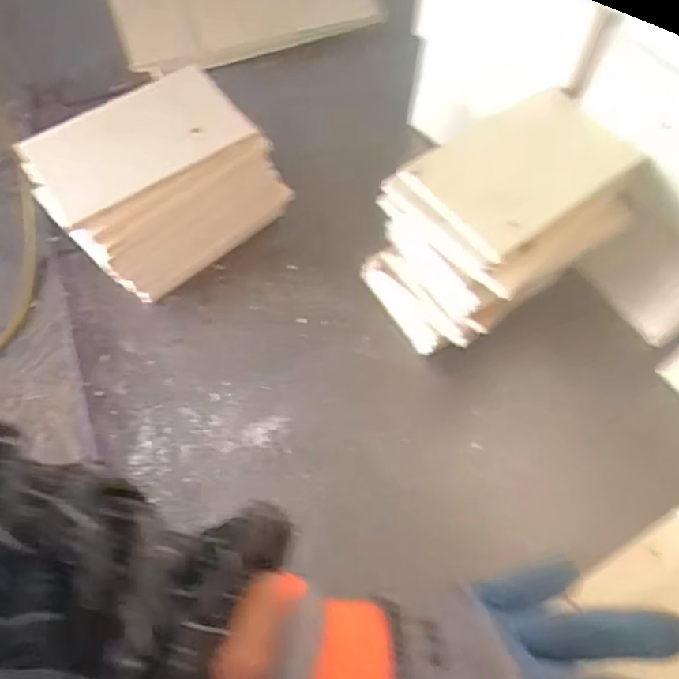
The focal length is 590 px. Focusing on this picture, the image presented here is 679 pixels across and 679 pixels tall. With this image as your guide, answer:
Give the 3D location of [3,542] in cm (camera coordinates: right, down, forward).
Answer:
(-14.1, 8.6, 25.0)

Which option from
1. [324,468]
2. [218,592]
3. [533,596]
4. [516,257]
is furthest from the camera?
[324,468]

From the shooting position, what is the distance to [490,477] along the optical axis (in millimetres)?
566

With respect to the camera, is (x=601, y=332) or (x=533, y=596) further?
(x=601, y=332)

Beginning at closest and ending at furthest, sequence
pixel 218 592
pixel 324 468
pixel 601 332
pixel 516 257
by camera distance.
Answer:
pixel 218 592, pixel 516 257, pixel 324 468, pixel 601 332

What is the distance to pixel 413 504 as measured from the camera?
0.55 meters

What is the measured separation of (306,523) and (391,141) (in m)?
0.55

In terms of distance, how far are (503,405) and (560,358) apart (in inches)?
3.30

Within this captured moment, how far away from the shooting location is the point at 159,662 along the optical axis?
22.7 cm

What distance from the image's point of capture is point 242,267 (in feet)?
2.15

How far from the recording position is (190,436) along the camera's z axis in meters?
0.56

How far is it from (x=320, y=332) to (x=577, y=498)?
0.30m

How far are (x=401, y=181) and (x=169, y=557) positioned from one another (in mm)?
350

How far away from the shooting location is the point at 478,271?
48.5 centimetres

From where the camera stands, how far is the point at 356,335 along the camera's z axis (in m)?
0.62

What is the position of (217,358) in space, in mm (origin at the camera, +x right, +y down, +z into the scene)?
(-123, 20, 599)

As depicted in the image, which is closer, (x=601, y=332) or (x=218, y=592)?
(x=218, y=592)

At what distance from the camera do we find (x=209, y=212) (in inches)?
21.50

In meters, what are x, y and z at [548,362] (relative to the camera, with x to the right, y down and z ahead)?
(0.217, 0.024, 0.616)

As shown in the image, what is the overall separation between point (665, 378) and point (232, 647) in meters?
0.53

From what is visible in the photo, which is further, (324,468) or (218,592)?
(324,468)

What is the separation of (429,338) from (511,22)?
42.5 cm

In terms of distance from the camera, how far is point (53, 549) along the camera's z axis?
25.1 cm
